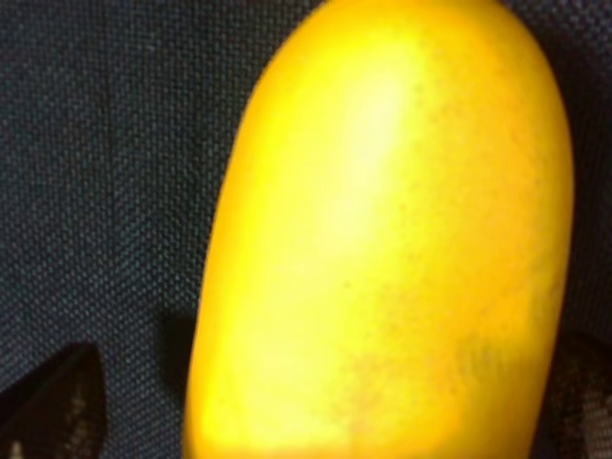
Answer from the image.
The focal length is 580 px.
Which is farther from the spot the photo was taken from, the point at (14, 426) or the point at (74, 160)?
The point at (74, 160) sits farther back.
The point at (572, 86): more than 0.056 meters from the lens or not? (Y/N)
Y
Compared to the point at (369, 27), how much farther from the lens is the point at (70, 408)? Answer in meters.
0.026 meters.
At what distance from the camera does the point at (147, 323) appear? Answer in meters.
Its depth is about 0.142 meters.
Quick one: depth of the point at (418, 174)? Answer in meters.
Depth: 0.070 meters.
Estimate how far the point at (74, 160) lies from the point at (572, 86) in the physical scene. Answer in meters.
I get 0.106 meters.
